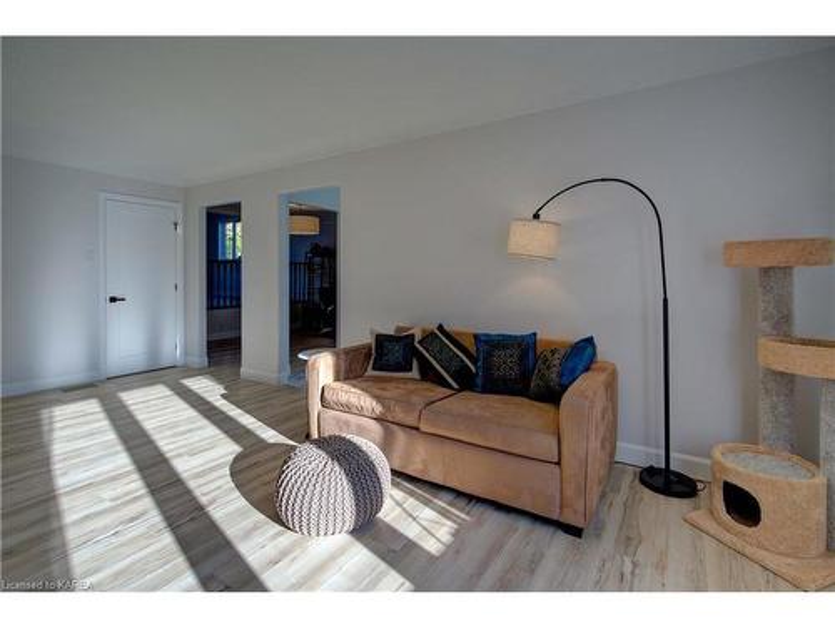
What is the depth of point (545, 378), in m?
2.545
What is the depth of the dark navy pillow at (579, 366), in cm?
247.3
